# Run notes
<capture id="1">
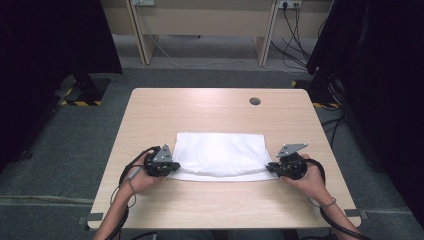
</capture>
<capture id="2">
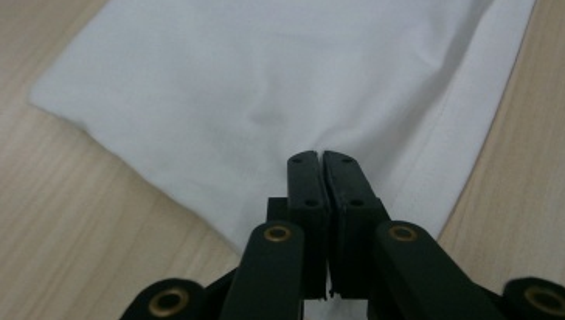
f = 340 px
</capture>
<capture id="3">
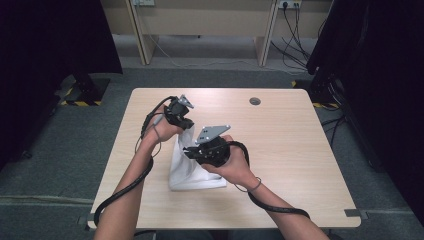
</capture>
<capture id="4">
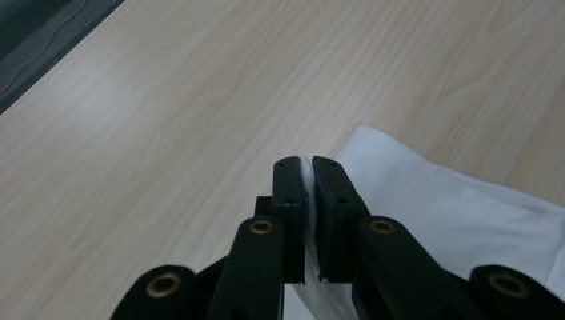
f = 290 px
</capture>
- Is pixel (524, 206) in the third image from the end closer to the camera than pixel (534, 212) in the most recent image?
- yes
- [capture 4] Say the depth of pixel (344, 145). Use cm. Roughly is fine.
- 23 centimeters
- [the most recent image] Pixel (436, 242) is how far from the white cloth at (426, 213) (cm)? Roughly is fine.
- 2 centimeters
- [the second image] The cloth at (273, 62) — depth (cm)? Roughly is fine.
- 16 centimeters
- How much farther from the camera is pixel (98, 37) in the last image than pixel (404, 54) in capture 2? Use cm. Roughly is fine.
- 16 centimeters
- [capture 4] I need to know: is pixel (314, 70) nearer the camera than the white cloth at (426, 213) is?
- no
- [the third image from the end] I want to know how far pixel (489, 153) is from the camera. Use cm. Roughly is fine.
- 13 centimeters
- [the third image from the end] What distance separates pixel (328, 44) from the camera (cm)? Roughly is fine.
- 16 centimeters
